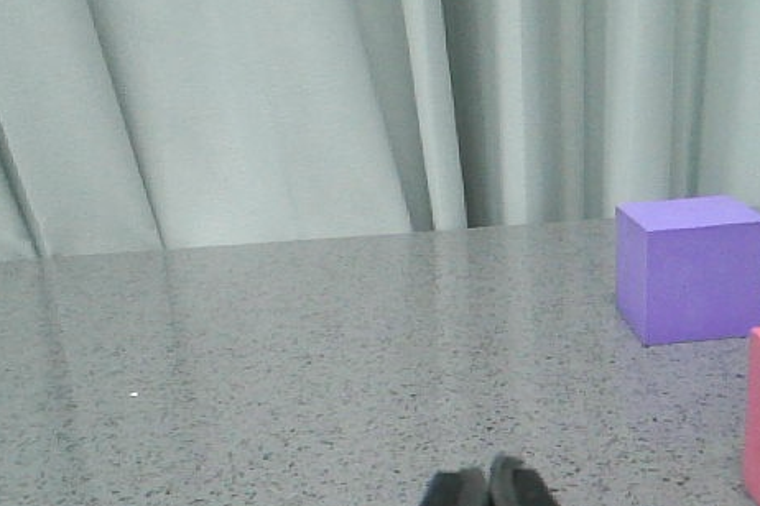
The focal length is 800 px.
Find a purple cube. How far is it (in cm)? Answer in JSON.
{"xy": [691, 253], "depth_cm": 38.8}
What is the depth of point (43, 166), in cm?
60.8
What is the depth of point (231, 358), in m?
0.42
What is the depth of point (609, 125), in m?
0.65
